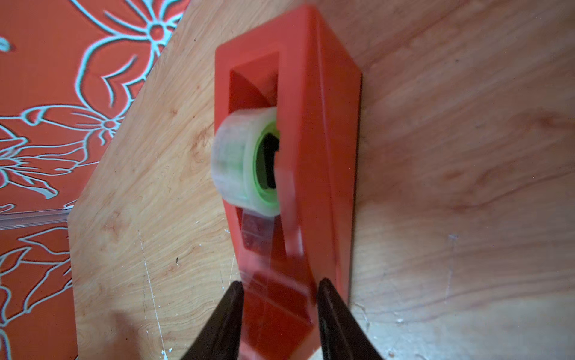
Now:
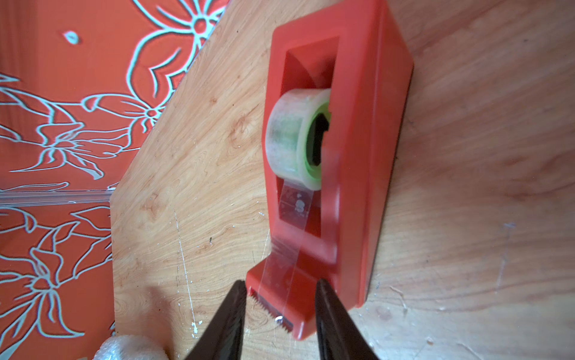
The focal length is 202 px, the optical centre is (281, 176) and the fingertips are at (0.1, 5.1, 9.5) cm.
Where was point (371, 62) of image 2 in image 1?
[313, 83]
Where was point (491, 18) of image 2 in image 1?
[427, 38]
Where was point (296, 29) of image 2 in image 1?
[237, 47]
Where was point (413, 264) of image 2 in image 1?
[372, 278]
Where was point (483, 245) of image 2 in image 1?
[432, 256]
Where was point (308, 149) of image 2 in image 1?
[259, 173]
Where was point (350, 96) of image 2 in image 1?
[296, 115]
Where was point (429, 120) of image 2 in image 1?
[379, 135]
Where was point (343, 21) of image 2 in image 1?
[281, 38]
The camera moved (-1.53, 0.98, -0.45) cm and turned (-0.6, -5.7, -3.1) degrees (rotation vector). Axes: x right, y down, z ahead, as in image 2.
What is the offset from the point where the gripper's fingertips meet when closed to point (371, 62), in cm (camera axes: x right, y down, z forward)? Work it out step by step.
Match in image 1: (313, 83)
Lens distortion: small
Corrected for the turn = (313, 83) rotated by (0.6, 5.7, 3.1) degrees = (339, 81)
Parallax in x = 339 - 371 = -32 px
Pixels from centre = 339 - 281 = 58 px
Depth = (focal length * move right - pixels from centre * move ahead) / parallax = (202 * (-1.53) - 58 * (-0.45)) / (-32) = (-309.06 - (-26.1)) / (-32) = -282.96 / (-32) = 8.8 cm
Right of the camera ≈ 4.0 cm
Down from the camera ≈ -4.7 cm
From the fingertips = (right, down, depth) - fingertips = (4.0, -4.7, 8.8) - (0.1, 5.1, 9.5) = (3.9, -9.8, -0.7) cm
Between the fingers? no
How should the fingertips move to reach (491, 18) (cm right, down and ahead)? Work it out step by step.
Match in image 1: (427, 38)
Lens distortion: small
Corrected for the turn = (427, 38) rotated by (0.6, 5.7, 3.1) degrees = (470, 32)
Parallax in x = 470 - 491 = -21 px
Pixels from centre = 470 - 281 = 189 px
Depth = (focal length * move right - pixels from centre * move ahead) / parallax = (202 * (-1.53) - 189 * (-0.45)) / (-21) = (-309.06 - (-85.05)) / (-21) = -224.01 / (-21) = 10.7 cm
Right of the camera ≈ 11.2 cm
Down from the camera ≈ -7.8 cm
From the fingertips = (right, down, depth) - fingertips = (11.2, -7.8, 10.7) - (0.1, 5.1, 9.5) = (11.1, -12.9, 1.2) cm
Between the fingers? no
